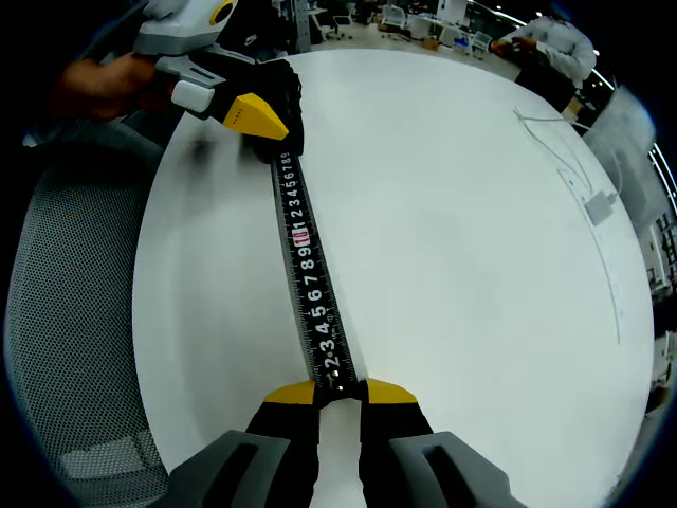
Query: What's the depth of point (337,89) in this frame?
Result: The depth is 23.0 centimeters.
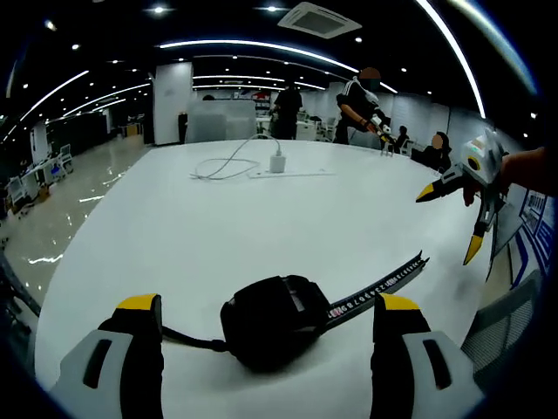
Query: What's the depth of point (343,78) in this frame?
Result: The depth is 441.6 centimeters.
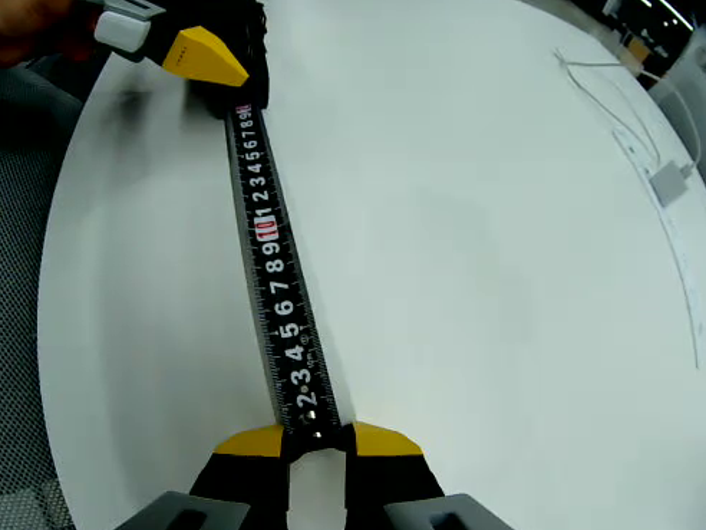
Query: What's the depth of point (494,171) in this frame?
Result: The depth is 18.3 centimeters.
